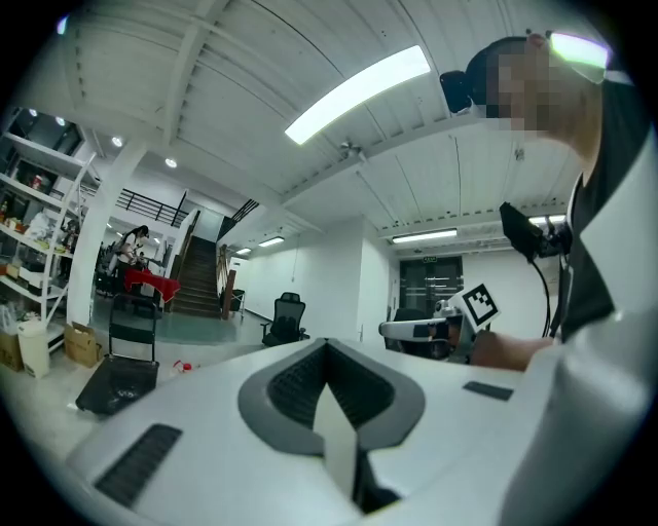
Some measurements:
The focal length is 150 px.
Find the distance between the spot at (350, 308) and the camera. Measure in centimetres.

around 262.1 cm

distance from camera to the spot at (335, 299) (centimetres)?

around 285.8 cm

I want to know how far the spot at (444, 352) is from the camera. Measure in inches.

around 7.4 in

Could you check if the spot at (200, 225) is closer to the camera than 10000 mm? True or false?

true

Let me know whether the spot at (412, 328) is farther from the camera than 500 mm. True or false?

false

